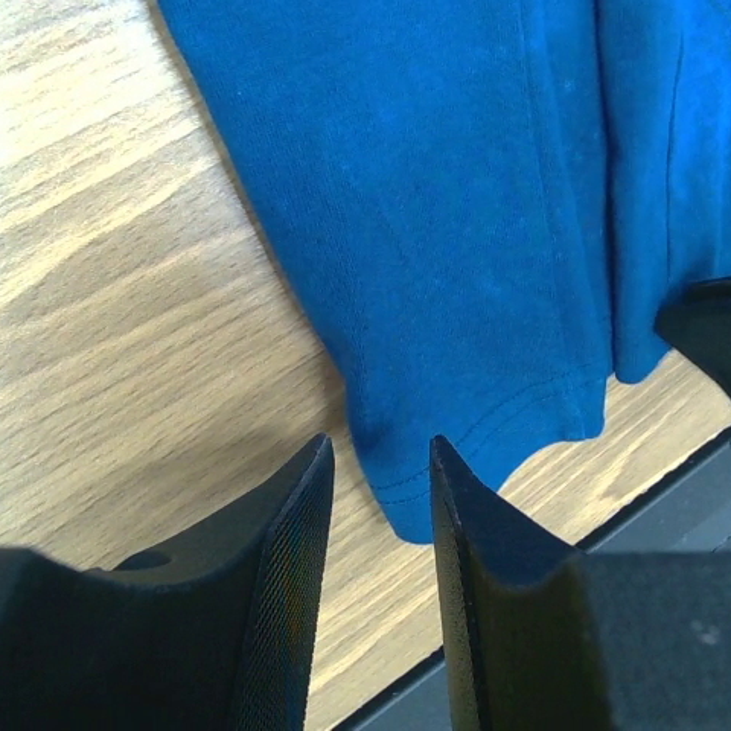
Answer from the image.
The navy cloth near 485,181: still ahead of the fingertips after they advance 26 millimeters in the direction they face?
Yes
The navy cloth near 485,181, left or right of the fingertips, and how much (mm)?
28 millimeters to the right, approximately.
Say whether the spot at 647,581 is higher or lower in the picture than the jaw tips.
In the picture, the spot at 647,581 appears lower than the jaw tips.
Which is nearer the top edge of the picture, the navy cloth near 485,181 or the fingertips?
The navy cloth near 485,181 is nearer the top of the picture than the fingertips.
